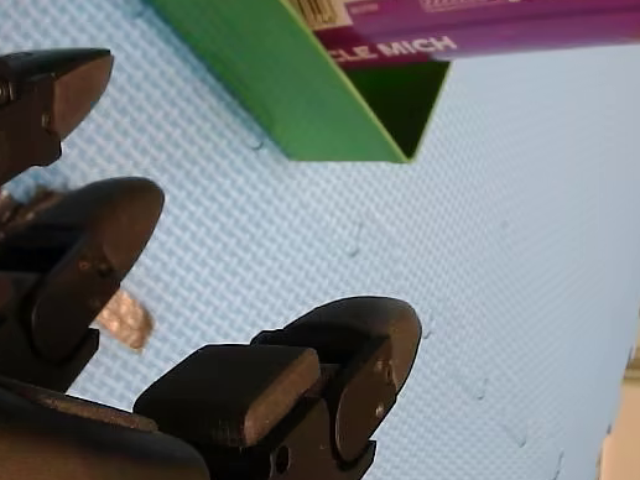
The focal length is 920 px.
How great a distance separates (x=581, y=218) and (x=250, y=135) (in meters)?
0.217

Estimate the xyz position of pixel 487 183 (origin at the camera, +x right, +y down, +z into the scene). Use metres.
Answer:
(0.065, -0.022, 0.346)

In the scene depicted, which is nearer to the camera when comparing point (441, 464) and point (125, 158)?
point (125, 158)

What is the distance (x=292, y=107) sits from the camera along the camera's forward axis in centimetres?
23.8

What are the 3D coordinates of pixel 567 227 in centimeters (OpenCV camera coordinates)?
(11.5, -0.5, 40.1)

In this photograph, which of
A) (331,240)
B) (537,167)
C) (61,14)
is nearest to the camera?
(61,14)

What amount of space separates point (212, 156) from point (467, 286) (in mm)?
134

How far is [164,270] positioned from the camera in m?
0.230

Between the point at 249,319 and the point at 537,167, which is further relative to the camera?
the point at 537,167

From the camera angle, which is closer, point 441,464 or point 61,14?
point 61,14

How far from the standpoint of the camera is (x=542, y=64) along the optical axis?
14.97 inches

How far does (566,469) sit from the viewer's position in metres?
0.420

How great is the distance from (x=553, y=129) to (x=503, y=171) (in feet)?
0.170

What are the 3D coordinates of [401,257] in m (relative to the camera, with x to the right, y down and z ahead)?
(0.028, 0.006, 0.306)

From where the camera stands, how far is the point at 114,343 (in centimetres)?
22.1

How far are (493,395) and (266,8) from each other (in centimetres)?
21.1

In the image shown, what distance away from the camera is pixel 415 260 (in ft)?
1.023

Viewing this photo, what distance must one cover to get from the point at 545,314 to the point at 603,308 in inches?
2.71

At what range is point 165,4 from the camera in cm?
22.1

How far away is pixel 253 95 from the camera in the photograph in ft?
0.792

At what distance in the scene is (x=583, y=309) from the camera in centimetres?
42.0

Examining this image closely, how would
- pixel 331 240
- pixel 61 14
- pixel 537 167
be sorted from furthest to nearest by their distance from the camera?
pixel 537 167
pixel 331 240
pixel 61 14

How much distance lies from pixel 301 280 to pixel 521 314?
138mm
